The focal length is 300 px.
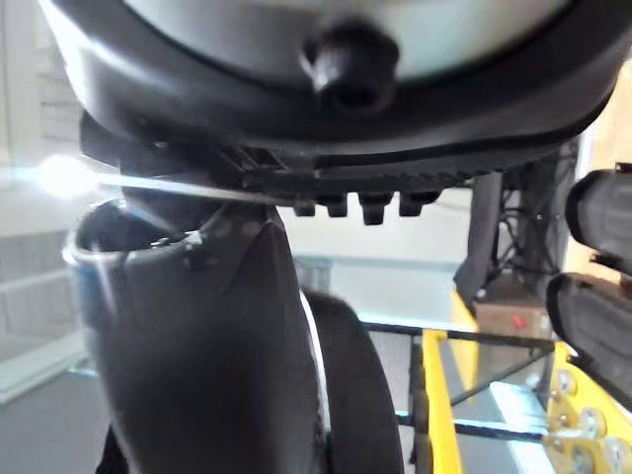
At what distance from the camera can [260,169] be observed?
0.216 ft

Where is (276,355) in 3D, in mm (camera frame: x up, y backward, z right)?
(-25, -67, -11)

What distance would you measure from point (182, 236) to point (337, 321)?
5.6 cm

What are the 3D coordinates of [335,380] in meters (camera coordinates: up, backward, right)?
(-0.042, -0.090, 0.004)

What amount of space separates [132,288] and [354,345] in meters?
0.07

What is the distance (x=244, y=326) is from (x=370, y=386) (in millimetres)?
53

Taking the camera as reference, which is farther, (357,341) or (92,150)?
(357,341)

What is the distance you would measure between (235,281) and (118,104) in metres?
0.04

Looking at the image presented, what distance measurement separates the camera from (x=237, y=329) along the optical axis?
0.06m

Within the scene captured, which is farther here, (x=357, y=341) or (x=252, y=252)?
(x=357, y=341)

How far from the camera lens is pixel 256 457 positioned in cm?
6.3

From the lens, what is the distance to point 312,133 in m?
0.06

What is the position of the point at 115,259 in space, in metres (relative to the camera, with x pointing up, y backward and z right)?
(-0.003, -0.052, -0.036)

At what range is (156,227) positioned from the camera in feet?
0.21

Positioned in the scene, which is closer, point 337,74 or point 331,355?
point 337,74

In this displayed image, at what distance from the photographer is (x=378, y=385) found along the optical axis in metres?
0.10

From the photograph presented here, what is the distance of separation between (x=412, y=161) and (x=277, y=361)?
5.4cm

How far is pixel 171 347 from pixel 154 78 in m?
0.05

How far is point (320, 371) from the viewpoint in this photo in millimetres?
88

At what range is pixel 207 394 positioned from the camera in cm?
6.0

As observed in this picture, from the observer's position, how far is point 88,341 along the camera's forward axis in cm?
5.6
